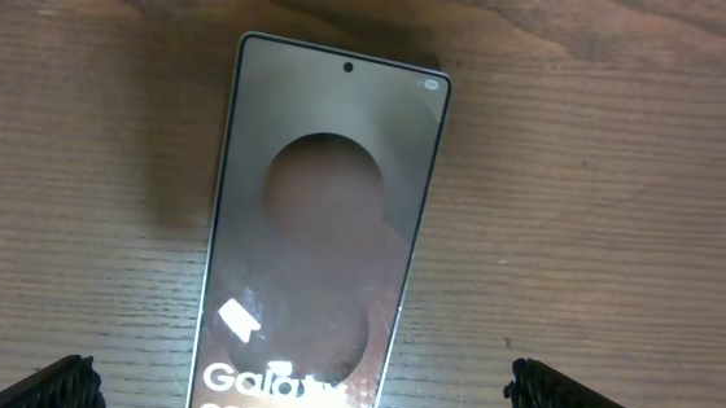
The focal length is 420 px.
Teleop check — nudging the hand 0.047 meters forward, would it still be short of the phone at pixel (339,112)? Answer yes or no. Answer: Yes.
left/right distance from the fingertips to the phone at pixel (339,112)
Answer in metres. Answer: 0.009 meters right.
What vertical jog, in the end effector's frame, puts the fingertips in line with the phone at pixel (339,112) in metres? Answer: 0.045 meters up.
